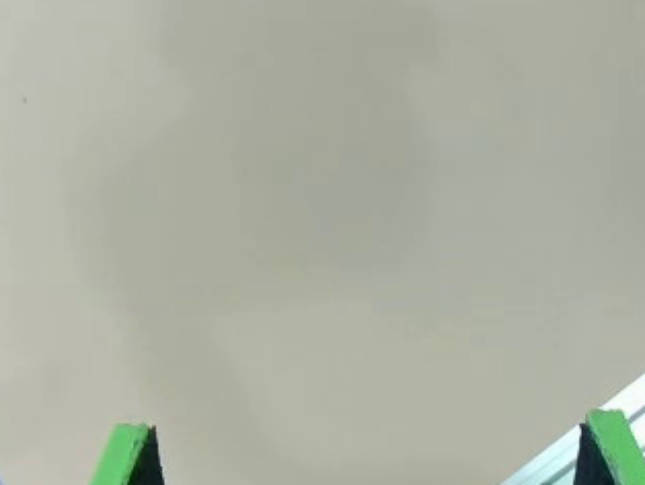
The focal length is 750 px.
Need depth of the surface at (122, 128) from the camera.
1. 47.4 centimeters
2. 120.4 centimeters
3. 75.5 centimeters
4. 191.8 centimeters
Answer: 1
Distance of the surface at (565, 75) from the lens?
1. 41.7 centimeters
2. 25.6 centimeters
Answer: 1
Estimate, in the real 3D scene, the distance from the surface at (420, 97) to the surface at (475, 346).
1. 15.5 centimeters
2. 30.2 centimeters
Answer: 1
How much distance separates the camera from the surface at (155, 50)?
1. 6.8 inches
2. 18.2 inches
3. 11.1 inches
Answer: 2
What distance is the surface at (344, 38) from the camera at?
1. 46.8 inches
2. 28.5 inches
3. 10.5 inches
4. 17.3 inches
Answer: 4
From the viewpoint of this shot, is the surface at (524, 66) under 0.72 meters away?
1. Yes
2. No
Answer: 1
